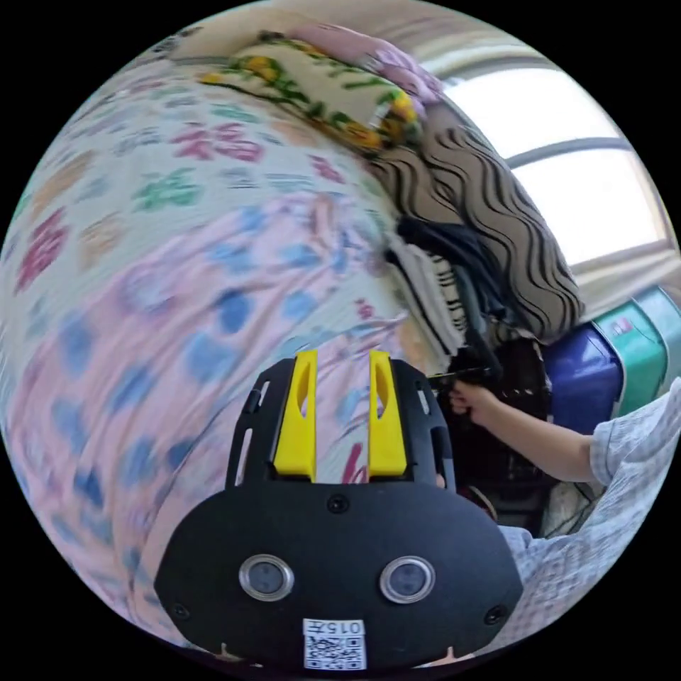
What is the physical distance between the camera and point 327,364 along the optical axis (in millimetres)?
308

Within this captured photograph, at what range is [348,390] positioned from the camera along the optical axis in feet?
1.071

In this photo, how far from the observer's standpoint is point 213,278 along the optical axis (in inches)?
8.41

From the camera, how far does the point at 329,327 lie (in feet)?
1.069

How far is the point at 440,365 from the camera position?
1.944ft

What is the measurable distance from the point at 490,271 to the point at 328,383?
0.547 metres

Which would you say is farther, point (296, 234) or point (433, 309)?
point (433, 309)

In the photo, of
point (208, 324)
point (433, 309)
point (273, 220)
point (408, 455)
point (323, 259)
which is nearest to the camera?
point (408, 455)

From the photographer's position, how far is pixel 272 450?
65 mm

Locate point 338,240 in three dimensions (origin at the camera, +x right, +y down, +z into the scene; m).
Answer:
(-0.010, -0.225, 0.388)

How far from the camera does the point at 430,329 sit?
0.544 meters

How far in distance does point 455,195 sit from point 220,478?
104.0 centimetres

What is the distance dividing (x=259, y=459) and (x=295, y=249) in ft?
1.068

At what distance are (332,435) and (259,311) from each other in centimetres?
20.9

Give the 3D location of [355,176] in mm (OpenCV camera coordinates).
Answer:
(44, -574, 529)

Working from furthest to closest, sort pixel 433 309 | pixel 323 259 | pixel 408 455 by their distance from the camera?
pixel 433 309 > pixel 323 259 > pixel 408 455

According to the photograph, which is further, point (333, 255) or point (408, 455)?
point (333, 255)

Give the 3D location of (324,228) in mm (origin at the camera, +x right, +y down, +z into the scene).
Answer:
(-37, -242, 368)

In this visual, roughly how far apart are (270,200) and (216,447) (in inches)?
15.54

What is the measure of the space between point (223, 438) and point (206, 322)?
13.6 centimetres

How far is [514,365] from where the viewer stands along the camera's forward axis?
59.8 cm

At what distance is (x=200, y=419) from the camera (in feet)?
0.582

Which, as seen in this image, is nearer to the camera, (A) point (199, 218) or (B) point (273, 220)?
(A) point (199, 218)
